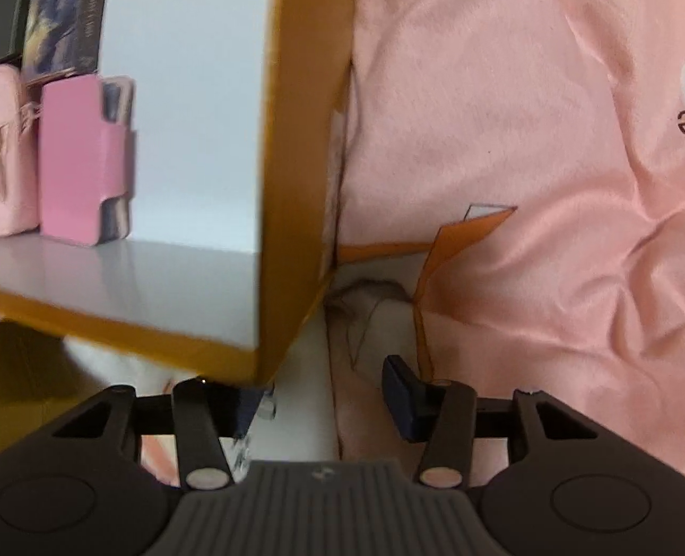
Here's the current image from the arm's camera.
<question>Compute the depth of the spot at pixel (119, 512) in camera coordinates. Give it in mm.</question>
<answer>roughly 42 millimeters</answer>
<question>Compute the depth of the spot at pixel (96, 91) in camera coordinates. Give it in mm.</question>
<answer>roughly 167 millimeters</answer>
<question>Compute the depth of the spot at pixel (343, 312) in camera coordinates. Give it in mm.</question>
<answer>roughly 176 millimeters</answer>
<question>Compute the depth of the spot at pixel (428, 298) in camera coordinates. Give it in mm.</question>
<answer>roughly 162 millimeters</answer>
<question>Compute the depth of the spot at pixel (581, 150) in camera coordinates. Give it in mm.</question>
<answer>roughly 124 millimeters</answer>
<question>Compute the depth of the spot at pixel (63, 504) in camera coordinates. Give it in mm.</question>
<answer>roughly 40 millimeters</answer>
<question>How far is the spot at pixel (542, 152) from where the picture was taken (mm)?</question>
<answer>roughly 128 millimeters</answer>
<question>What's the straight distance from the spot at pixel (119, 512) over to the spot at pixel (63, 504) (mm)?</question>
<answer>roughly 9 millimeters</answer>
